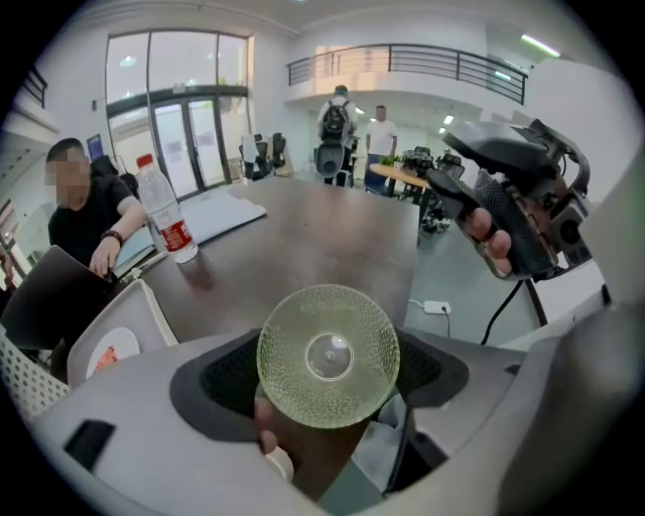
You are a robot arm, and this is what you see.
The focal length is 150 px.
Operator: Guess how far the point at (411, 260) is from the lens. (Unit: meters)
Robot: 0.295 m
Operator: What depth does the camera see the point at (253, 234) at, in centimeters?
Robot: 34.8 cm
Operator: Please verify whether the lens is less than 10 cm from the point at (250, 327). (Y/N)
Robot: N
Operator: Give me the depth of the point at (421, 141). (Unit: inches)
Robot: 148.2 in
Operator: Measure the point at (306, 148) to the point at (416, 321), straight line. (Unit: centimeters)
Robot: 594.0 cm
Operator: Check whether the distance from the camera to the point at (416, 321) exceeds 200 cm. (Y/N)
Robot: N
